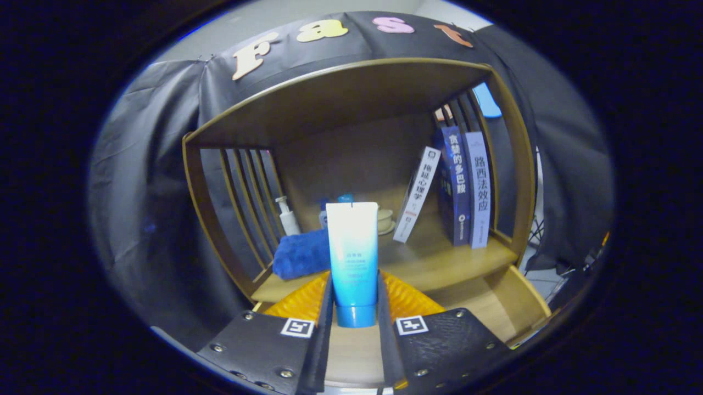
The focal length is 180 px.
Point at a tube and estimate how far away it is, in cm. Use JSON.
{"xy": [352, 258], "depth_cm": 11.6}
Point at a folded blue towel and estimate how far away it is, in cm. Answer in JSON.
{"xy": [301, 254], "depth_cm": 35.2}
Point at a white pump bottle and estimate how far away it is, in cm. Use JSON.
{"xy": [288, 217], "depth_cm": 49.2}
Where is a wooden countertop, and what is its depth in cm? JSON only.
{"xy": [439, 263], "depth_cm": 29.8}
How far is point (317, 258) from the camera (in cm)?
35.2
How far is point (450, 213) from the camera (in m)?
0.348
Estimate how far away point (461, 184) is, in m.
0.289
